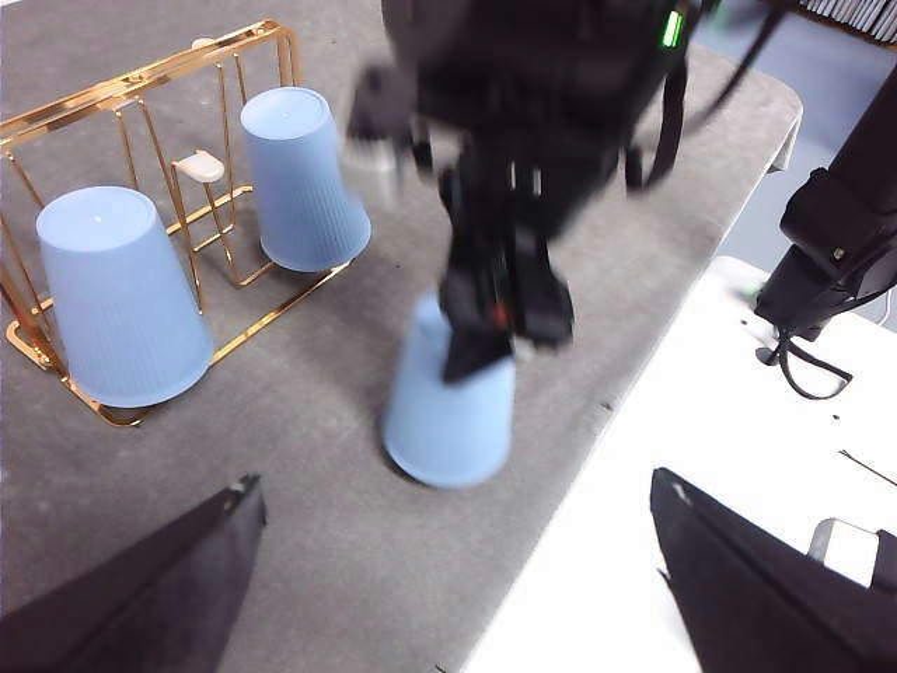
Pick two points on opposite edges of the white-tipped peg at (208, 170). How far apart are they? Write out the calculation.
True size ≈ 2.4 cm
Opposite edges: (187, 158), (221, 178)
Size in the image = √((221 - 187)² + (178 - 158)²) = 39 px
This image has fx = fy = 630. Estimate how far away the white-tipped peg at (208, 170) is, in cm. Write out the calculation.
Depth = focal length × true size / size in the image = 630 × 2.4 / 39 = 38.8 cm
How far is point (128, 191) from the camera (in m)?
0.34
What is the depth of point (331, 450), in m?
0.43
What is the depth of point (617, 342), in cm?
52.5
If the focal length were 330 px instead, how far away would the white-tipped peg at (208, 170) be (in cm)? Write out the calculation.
Depth = focal length × true size / size in the image = 330 × 2.4 / 39 = 20.3 cm
